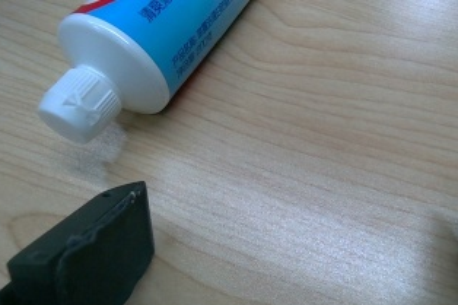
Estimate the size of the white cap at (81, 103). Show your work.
Physical span ≈ 2.1 cm
Endpoints: (56, 129), (106, 79)
Apparent span = √((106 − 56)² + (129 − 79)²) = 71 px
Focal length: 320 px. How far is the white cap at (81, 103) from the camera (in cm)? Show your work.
Depth = focal length × physical span / apparent span = 320 × 2.1 / 71 = 9.5 cm
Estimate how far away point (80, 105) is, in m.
0.09
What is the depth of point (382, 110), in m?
0.12
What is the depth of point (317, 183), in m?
0.11
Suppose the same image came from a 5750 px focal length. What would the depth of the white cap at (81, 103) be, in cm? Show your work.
Depth = focal length × physical span / apparent span = 5750 × 2.1 / 71 = 170.1 cm
